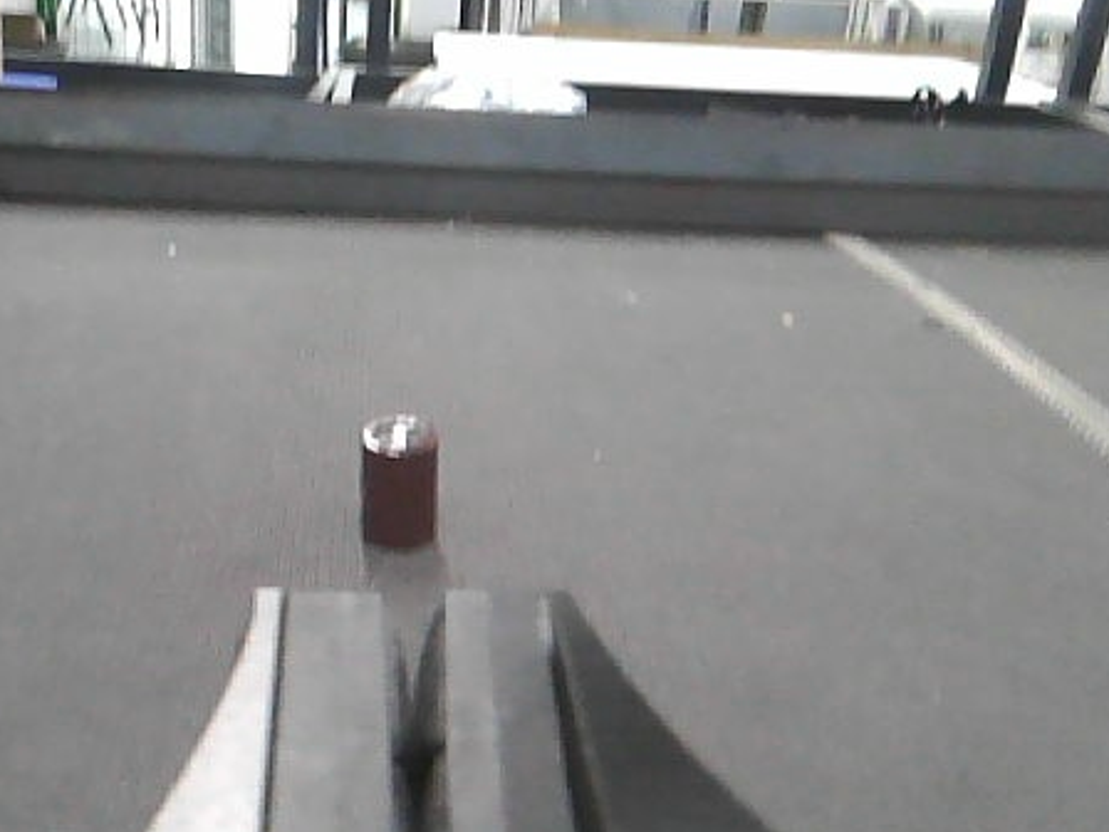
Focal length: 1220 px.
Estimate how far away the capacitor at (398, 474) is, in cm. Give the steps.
Physical span ≈ 5.1 cm
Edges: (398, 414), (398, 548)
Span in pixels = 548 - 414 = 134 px
Depth = focal length · physical span / span in pixels = 1220 · 5.1 / 134 = 46.4 cm
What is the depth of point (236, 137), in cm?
92.5
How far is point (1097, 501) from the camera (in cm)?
52.7
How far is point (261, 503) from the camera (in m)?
0.48
